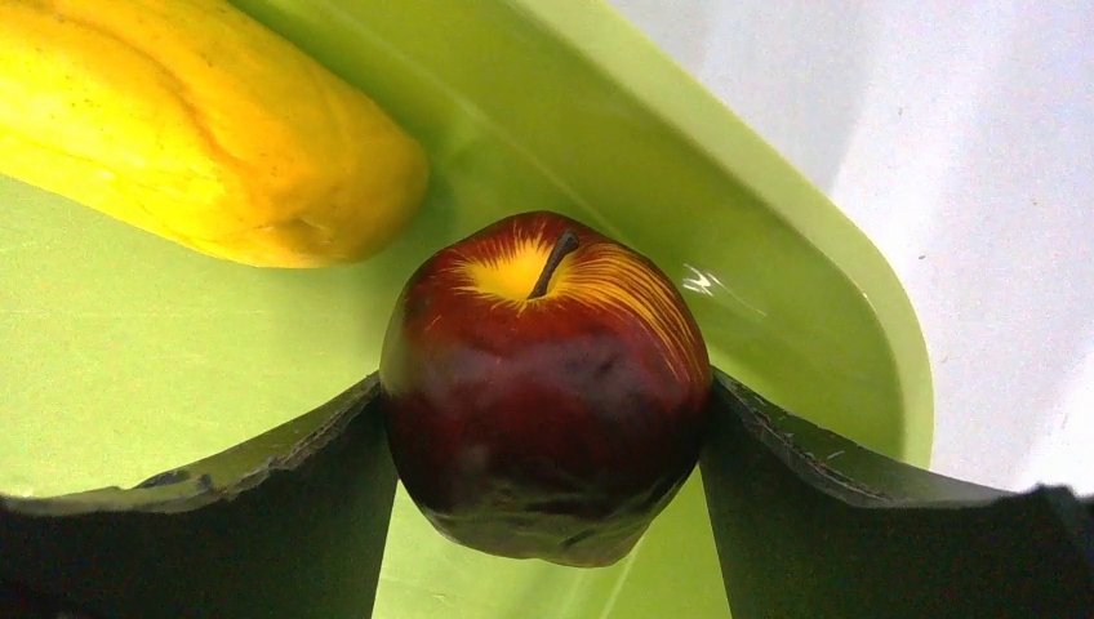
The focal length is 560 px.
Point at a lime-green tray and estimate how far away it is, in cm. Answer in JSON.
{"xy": [176, 348], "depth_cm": 14.0}
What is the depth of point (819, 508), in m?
0.076
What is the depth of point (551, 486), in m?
0.100
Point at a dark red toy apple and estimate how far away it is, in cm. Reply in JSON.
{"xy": [545, 364], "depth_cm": 9.7}
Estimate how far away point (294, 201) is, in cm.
10.4
